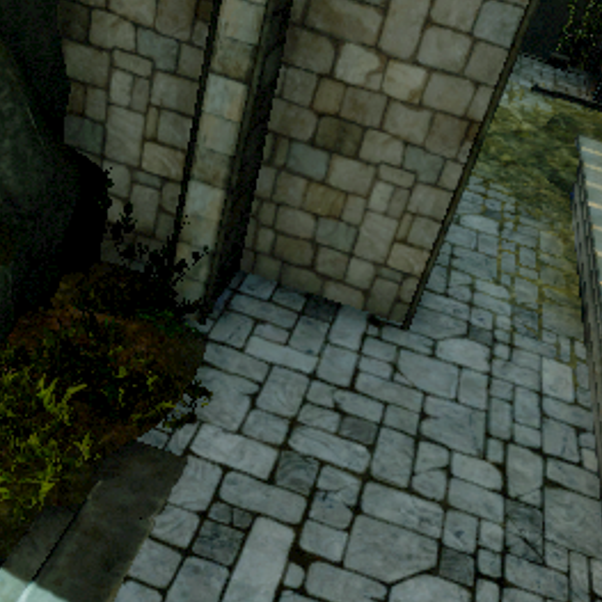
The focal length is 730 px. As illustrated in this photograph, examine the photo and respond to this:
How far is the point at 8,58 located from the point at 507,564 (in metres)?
6.87

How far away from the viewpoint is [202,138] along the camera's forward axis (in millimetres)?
8547

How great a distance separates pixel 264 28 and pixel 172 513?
4998 mm

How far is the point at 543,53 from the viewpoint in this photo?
38.6 meters

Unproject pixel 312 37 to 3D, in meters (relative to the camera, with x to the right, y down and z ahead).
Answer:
(0.12, -2.96, 8.97)

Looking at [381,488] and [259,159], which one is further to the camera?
[259,159]

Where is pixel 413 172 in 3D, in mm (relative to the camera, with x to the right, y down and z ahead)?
(1379, -1515, 9426)

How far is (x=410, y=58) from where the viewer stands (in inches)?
347

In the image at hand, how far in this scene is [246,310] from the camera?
9.89m

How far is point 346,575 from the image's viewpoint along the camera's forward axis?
21.7ft

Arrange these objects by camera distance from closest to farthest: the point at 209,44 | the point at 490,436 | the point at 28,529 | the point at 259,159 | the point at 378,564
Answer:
the point at 28,529
the point at 378,564
the point at 209,44
the point at 490,436
the point at 259,159

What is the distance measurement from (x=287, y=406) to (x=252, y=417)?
0.51m

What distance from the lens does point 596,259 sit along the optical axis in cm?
1311

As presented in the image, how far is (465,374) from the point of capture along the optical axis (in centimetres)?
981

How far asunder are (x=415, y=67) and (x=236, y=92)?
2.11m

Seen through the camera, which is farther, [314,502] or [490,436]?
[490,436]

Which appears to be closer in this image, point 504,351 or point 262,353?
point 262,353

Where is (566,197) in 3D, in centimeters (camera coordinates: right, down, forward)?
(556, -204, 1598)

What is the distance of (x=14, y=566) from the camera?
596 cm

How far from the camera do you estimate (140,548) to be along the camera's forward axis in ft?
20.9

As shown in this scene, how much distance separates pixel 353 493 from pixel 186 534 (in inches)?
74.1

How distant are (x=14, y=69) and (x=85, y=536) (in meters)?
4.40

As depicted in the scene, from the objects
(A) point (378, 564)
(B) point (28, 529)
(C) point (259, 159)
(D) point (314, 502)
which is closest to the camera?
(B) point (28, 529)
